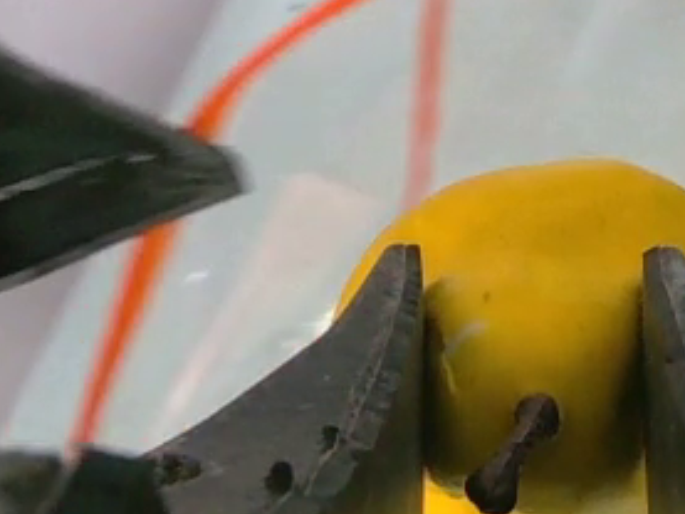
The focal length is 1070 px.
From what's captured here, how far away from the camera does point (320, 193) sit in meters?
0.641

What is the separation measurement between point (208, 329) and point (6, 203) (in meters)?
0.367

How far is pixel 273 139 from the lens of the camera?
0.695 metres

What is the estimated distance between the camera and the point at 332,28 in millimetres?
699

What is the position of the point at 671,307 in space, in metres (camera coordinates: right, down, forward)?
(0.036, 0.006, 0.114)

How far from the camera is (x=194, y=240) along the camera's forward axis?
713 millimetres

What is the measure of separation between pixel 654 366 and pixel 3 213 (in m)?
0.221

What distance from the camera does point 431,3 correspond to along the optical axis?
63.7 cm

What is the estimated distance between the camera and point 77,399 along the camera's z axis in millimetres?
746

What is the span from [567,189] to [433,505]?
51mm

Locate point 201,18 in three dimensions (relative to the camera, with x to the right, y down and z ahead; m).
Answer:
(-0.105, -0.184, 0.835)

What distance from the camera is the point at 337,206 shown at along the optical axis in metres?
0.627

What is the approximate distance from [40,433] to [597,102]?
0.434 metres

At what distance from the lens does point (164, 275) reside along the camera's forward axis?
28.34 inches

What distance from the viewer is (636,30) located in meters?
0.516

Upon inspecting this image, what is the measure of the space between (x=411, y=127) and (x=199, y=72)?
0.786 ft

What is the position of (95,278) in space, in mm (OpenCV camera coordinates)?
(-163, 12, 775)
